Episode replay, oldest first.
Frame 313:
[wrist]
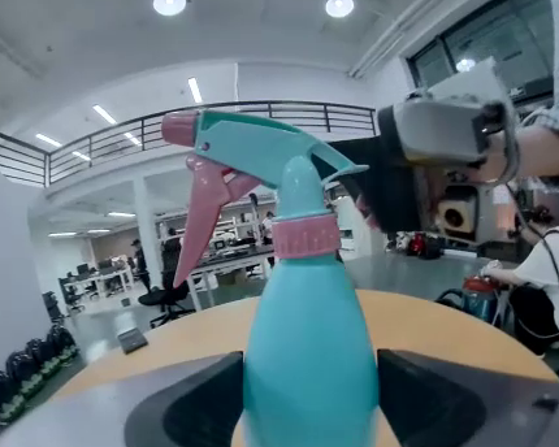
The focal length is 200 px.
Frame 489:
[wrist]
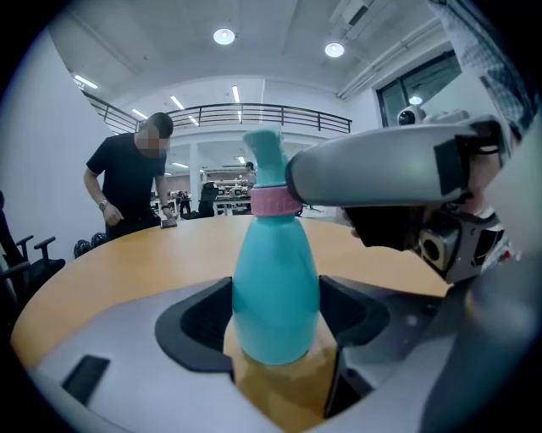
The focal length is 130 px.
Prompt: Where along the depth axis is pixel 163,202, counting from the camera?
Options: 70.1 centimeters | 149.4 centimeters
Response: 70.1 centimeters

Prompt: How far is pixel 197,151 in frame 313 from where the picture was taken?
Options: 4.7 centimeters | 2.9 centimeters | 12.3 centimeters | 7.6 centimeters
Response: 12.3 centimeters

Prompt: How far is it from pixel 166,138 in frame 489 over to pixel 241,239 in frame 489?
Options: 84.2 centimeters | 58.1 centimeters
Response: 84.2 centimeters

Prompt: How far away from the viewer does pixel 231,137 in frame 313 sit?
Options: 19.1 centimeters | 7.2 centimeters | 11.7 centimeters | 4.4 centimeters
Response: 11.7 centimeters

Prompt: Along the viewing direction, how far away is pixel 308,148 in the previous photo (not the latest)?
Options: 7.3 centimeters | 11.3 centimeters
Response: 11.3 centimeters

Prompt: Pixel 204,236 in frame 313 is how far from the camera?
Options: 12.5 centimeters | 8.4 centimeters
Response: 12.5 centimeters

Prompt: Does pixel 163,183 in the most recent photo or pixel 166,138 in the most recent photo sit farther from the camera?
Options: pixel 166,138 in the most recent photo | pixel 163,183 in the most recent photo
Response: pixel 163,183 in the most recent photo

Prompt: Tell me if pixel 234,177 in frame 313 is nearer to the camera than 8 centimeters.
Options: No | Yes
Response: No

